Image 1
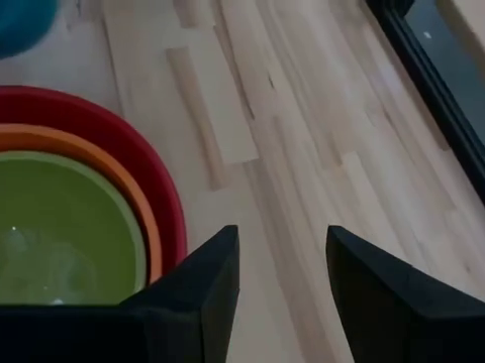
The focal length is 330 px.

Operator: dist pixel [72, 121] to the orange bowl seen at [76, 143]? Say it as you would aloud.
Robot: two centimetres
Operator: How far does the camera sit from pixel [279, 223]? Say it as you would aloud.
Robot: thirty-five centimetres
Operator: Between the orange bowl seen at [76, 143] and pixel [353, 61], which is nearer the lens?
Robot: the orange bowl seen at [76, 143]
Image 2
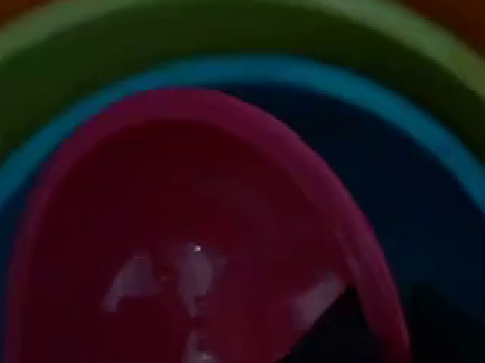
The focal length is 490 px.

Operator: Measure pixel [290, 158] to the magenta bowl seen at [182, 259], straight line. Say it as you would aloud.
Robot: six centimetres
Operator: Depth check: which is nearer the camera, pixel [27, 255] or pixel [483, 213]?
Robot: pixel [483, 213]
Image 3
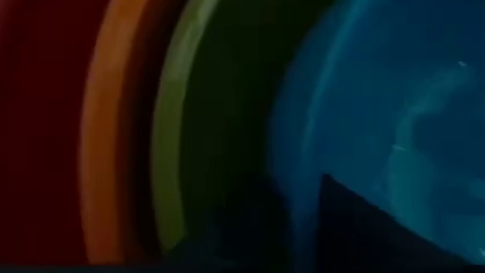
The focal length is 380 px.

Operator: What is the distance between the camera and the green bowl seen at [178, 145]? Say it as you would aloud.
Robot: nine centimetres
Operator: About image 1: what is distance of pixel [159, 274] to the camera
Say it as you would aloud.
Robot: twenty-two centimetres
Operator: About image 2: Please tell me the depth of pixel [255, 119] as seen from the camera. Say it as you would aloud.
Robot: ten centimetres
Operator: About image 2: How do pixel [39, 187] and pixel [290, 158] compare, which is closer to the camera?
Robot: pixel [290, 158]
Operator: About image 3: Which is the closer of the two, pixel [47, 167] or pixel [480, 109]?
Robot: pixel [47, 167]
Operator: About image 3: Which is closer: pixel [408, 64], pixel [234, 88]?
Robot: pixel [234, 88]
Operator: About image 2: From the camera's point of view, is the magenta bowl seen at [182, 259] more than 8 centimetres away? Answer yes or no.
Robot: yes
